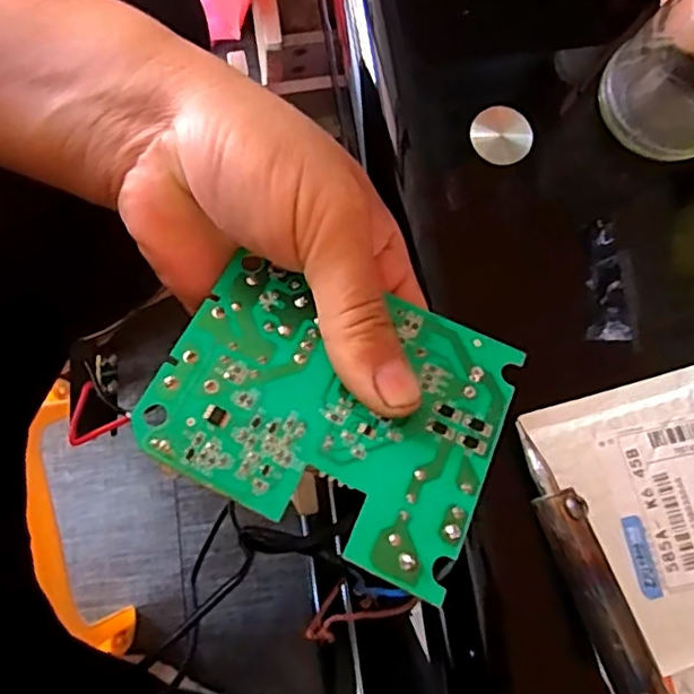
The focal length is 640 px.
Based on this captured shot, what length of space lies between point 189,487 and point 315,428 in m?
0.550

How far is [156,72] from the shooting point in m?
0.191

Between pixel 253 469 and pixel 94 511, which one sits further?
pixel 94 511

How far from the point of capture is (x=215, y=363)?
0.657ft

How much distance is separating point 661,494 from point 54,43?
0.322 m

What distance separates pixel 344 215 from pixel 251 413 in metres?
0.065

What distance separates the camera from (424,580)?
18.1cm

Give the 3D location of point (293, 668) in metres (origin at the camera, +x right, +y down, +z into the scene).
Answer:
(-0.057, 0.322, 0.678)

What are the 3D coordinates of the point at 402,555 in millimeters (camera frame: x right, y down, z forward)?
(14, 56, 183)

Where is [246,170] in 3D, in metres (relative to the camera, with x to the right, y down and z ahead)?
(-0.029, -0.051, 0.181)

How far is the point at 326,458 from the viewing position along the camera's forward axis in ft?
0.633

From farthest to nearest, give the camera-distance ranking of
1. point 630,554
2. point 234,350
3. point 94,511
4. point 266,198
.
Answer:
point 94,511 → point 630,554 → point 234,350 → point 266,198

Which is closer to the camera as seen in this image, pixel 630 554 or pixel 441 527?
pixel 441 527

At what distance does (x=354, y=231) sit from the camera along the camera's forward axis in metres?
0.188

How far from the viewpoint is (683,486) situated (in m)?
0.327

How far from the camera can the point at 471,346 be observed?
0.702 feet

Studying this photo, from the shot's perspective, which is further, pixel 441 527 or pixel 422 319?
pixel 422 319

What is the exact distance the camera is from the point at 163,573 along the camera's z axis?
69.1cm

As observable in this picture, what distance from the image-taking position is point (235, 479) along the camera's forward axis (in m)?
0.186

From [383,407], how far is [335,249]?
0.048 metres

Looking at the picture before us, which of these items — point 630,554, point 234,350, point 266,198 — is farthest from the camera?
point 630,554

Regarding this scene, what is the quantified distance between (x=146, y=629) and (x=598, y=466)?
0.520 meters

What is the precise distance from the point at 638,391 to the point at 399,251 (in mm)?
176
